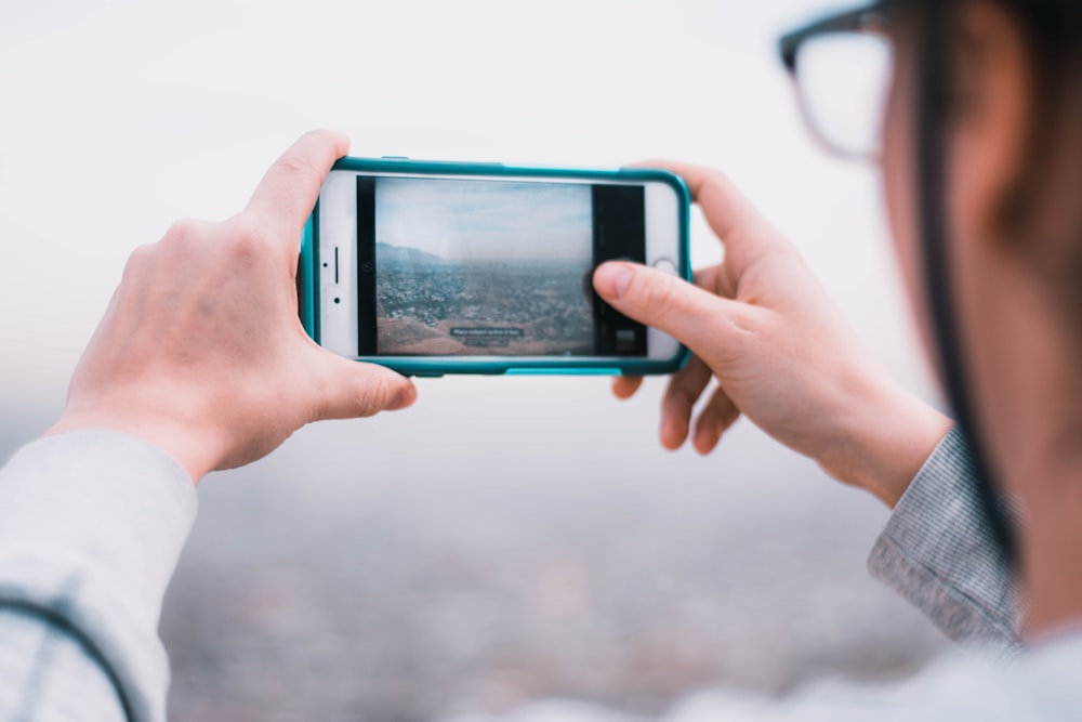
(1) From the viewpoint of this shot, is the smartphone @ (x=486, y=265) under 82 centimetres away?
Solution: yes
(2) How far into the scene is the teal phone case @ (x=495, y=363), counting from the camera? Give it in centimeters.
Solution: 41.4 centimetres
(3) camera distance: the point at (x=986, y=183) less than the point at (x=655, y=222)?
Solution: yes
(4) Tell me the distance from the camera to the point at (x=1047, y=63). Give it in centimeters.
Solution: 21.0 centimetres
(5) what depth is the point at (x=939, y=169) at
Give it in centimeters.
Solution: 22.2 centimetres
